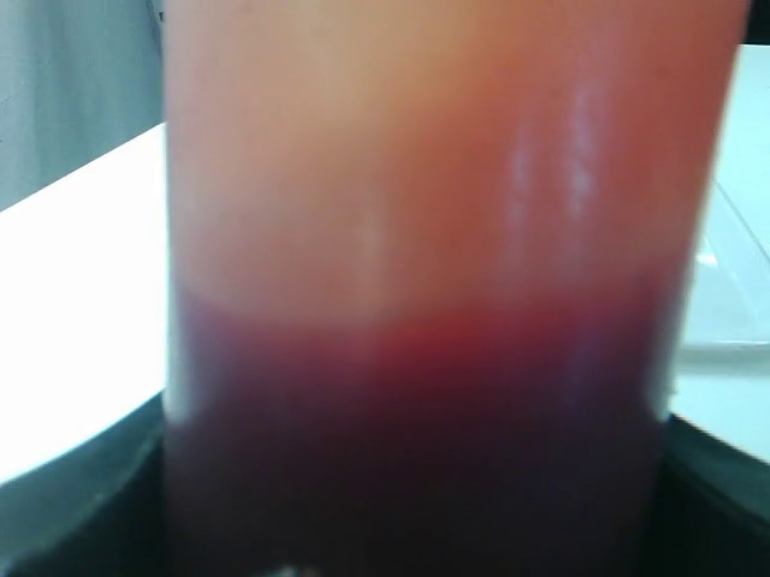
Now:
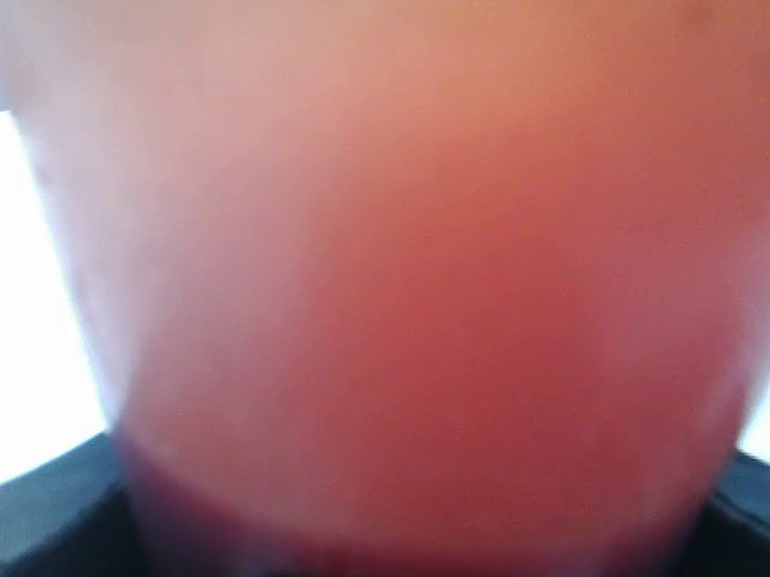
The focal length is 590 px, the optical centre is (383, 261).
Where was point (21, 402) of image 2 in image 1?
out of view
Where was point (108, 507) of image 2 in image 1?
on the gripper
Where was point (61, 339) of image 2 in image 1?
out of view
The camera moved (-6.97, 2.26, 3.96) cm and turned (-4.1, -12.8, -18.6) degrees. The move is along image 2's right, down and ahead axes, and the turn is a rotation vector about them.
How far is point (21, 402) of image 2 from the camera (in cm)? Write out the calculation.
In image 1: out of view, so can't triangulate
Depth ≈ 20.1 cm
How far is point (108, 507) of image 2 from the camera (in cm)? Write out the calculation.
In image 1: it moves with the camera, so can't triangulate
Depth ≈ 7.1 cm
